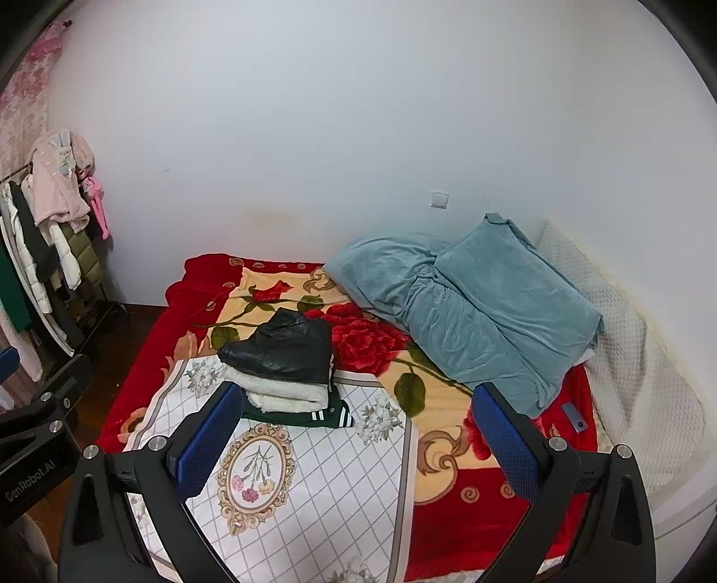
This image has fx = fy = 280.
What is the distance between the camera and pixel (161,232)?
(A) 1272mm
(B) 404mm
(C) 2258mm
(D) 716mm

(A)

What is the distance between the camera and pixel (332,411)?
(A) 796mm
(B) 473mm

(A)

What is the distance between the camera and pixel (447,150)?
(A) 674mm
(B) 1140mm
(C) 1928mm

(B)

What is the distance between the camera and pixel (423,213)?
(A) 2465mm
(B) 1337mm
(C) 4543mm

(B)

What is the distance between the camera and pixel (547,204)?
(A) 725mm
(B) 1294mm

(B)

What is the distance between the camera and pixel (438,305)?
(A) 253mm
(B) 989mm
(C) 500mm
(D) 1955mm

(B)

